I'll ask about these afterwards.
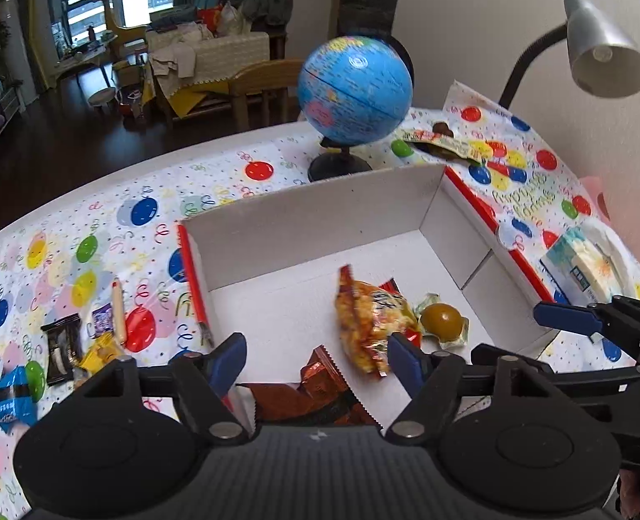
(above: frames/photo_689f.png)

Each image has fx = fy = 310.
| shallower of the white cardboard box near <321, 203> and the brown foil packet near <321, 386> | the brown foil packet |
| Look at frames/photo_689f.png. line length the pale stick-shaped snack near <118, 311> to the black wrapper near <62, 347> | 8.1 centimetres |
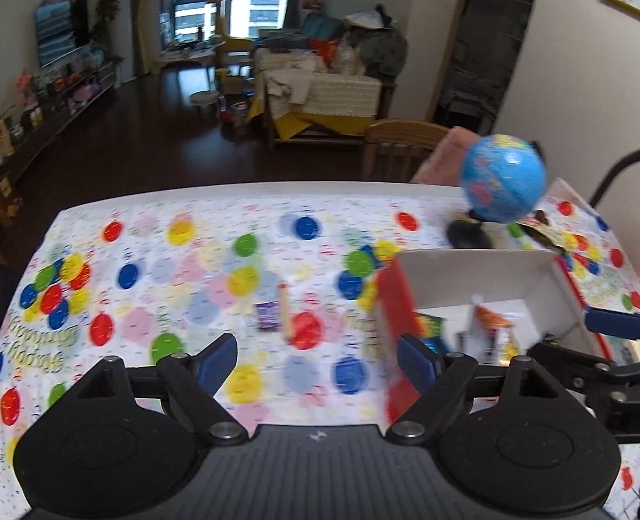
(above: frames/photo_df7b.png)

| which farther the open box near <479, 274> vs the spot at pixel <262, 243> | the spot at pixel <262, 243> |
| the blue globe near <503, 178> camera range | 35.8 centimetres |
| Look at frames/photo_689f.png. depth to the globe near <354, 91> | 28.6 centimetres |
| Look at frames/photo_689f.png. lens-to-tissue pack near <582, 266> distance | 31.0 centimetres |
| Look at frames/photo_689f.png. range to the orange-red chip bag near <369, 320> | 24.0 centimetres |
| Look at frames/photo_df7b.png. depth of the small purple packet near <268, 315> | 36.7 centimetres |
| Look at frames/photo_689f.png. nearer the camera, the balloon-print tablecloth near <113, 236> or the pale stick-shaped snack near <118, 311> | the pale stick-shaped snack |
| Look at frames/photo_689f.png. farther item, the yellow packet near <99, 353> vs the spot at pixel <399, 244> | the spot at pixel <399, 244> |
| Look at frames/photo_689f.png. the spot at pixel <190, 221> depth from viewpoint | 23.9 centimetres |
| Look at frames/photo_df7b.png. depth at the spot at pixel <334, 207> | 52.6 centimetres |
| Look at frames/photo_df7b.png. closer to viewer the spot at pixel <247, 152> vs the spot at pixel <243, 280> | the spot at pixel <243, 280> |
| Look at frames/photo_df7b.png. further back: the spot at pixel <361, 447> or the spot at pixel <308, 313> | the spot at pixel <308, 313> |
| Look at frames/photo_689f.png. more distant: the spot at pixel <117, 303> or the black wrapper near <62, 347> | the spot at pixel <117, 303> |
